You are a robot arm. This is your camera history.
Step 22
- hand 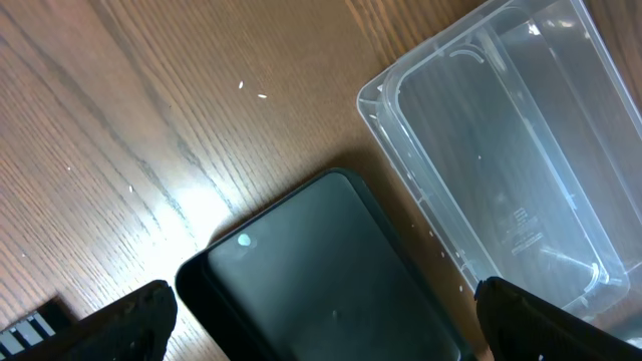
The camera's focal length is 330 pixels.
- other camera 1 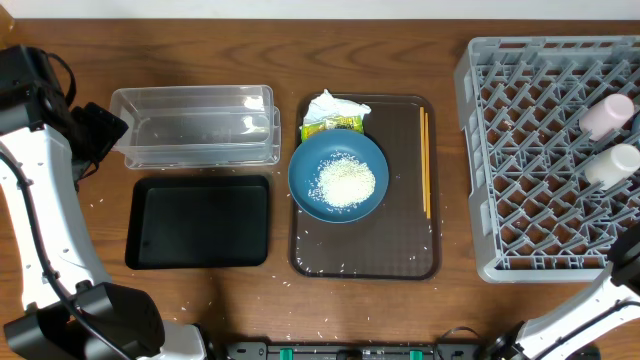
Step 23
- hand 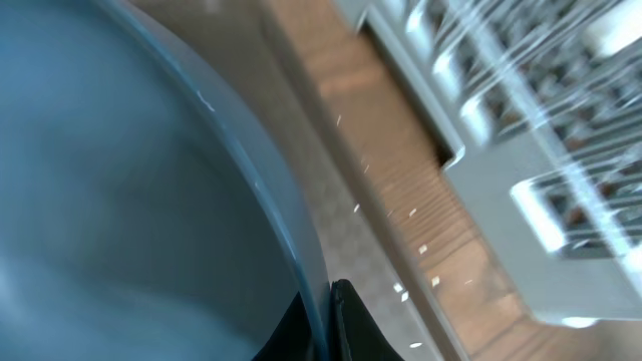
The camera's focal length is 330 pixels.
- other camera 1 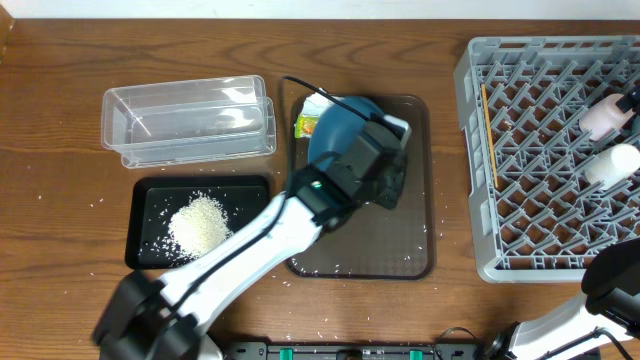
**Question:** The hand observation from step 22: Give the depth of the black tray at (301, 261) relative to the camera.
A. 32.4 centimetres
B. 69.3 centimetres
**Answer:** A.

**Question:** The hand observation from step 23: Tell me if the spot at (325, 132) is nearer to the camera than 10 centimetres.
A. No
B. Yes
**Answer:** A.

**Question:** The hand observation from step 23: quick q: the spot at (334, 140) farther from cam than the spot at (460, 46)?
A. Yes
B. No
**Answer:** A.

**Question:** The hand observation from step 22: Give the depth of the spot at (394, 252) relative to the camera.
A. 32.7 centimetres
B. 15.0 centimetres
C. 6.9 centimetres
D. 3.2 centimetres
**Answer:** A.

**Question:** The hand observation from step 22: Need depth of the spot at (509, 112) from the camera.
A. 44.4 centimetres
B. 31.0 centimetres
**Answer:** B.

